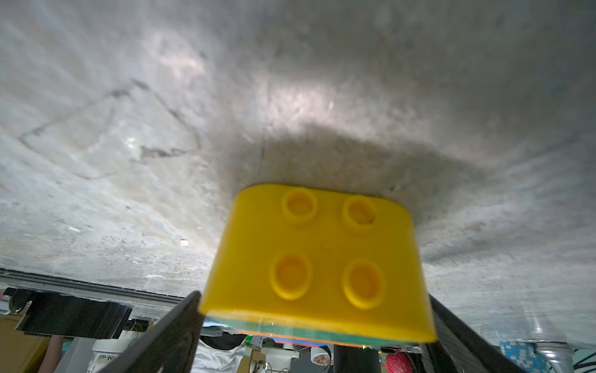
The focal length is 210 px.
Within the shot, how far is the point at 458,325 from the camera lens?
7.3cm

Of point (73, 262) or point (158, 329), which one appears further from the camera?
point (73, 262)

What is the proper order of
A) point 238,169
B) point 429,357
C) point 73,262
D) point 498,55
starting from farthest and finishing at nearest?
1. point 73,262
2. point 429,357
3. point 238,169
4. point 498,55

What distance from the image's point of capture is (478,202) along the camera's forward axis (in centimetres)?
6.4

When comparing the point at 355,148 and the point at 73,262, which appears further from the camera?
the point at 73,262

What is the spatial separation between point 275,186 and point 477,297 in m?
0.157

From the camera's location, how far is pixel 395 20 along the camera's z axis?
0.107 feet

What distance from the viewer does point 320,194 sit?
0.210 feet

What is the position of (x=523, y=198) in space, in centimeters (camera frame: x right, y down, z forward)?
(6.4, 0.4, 6.1)

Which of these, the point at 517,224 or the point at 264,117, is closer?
the point at 264,117

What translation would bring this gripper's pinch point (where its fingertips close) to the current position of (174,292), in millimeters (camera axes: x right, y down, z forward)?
(-146, 64, 142)

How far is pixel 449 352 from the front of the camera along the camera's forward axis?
0.239ft

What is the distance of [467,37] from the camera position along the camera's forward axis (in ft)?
0.109

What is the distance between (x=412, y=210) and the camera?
70 millimetres

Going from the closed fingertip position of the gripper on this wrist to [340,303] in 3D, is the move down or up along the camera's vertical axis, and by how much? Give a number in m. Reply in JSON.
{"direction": "up", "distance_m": 0.024}

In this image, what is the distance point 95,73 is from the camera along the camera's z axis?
4.4cm

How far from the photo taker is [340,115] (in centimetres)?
4.6

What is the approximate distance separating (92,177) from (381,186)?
0.327ft

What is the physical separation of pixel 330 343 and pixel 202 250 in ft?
0.894

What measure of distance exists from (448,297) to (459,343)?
0.095 m

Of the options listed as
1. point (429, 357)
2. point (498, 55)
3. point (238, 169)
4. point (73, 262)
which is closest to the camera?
point (498, 55)

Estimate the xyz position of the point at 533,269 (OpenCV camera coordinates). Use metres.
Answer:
(0.106, 0.037, 0.097)

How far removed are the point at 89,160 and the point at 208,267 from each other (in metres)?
0.101

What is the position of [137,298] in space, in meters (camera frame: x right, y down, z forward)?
(-0.211, 0.135, 0.265)

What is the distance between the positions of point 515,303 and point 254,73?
0.677 feet

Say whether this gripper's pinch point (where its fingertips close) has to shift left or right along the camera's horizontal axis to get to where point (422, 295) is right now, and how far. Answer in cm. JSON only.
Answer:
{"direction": "right", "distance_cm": 3.1}

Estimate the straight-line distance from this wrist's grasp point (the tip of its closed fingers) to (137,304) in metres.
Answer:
0.327
